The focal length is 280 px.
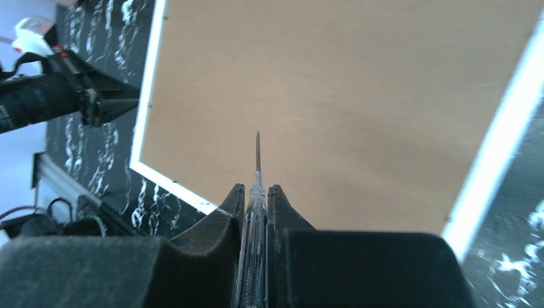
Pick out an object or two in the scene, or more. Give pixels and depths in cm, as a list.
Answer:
- table (109, 154): 52.1 cm
- backing board (353, 96): 26.8 cm

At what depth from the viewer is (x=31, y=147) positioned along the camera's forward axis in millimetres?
659

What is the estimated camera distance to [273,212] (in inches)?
3.93

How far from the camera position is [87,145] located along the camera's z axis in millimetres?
560

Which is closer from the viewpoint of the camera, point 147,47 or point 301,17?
point 301,17

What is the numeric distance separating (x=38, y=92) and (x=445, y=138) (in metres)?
0.453

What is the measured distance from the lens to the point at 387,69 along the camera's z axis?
0.822 ft

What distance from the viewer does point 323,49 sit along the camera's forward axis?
28.0 centimetres

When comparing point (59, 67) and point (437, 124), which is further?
point (59, 67)

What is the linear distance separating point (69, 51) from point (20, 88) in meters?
0.085

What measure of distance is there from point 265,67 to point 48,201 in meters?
0.681

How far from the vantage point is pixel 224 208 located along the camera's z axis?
0.105 m

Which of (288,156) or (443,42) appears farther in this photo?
(288,156)

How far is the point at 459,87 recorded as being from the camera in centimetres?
23.1

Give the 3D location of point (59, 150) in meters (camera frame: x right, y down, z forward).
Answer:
(-0.480, -0.015, 0.621)

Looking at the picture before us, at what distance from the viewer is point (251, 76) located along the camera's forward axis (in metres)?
0.325

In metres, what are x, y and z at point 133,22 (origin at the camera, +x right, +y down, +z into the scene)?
(-0.231, -0.224, 0.458)

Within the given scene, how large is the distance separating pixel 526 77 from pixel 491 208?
0.354 feet
